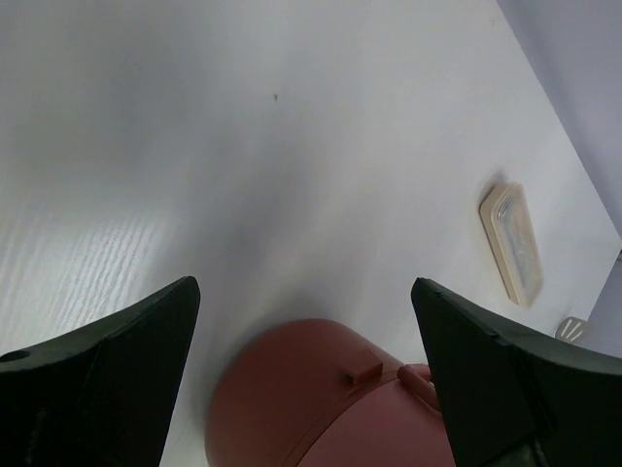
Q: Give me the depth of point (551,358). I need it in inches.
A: Its depth is about 2.8 in.
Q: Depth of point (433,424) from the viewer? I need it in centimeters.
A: Approximately 17.3 cm.
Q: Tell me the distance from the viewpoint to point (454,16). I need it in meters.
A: Roughly 0.298 m from the viewpoint.
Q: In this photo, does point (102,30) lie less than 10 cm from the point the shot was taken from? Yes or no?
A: No.
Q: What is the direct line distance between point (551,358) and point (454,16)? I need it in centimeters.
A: Somewhere around 30.9 cm.
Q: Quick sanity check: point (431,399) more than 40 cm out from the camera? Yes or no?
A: No.
